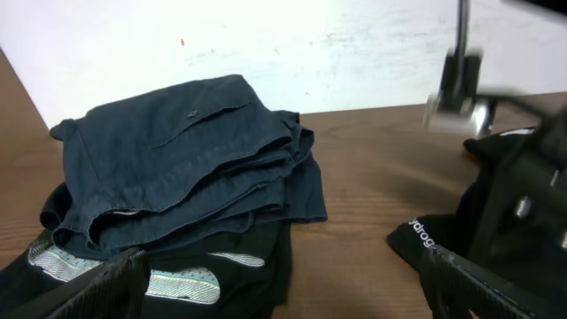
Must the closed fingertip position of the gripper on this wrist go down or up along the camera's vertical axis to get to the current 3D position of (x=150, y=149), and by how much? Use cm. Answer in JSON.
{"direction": "up", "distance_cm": 4.5}

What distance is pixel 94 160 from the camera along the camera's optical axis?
0.28 metres

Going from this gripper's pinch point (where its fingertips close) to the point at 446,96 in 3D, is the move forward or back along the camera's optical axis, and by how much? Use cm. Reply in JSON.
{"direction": "forward", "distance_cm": 10.3}

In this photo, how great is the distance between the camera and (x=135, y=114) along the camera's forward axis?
1.061 ft

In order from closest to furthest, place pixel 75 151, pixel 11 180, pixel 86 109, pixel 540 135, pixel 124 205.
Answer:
pixel 540 135 < pixel 124 205 < pixel 75 151 < pixel 11 180 < pixel 86 109

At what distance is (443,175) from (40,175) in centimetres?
64.9

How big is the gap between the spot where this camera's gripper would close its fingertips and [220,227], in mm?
189

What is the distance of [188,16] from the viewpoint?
1.724 feet

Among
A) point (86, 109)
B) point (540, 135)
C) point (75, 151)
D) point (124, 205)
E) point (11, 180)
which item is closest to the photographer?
point (540, 135)

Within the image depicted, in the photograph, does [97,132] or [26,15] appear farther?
[26,15]

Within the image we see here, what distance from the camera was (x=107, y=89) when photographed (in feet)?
1.97

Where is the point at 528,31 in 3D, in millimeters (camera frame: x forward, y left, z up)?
(524, -446, 237)

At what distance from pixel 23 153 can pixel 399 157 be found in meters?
0.72

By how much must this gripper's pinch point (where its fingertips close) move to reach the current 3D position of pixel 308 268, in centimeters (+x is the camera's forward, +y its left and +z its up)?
(19.0, -2.3, -7.4)

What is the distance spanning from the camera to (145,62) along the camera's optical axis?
1.872ft

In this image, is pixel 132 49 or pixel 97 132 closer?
pixel 97 132

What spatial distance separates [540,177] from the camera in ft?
0.50

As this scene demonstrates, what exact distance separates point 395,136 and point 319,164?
0.514 feet

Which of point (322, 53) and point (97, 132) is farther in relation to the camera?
point (322, 53)

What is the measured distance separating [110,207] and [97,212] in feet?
0.03

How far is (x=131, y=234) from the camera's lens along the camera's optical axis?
258 millimetres

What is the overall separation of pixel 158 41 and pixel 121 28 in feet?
0.23

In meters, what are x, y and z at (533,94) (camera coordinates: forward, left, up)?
(0.585, -0.509, 0.135)

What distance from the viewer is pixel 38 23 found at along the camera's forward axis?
539mm

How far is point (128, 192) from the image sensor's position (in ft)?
0.87

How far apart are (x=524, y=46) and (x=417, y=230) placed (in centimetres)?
50.0

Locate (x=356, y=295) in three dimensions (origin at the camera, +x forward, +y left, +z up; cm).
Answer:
(25.6, -6.3, -12.1)
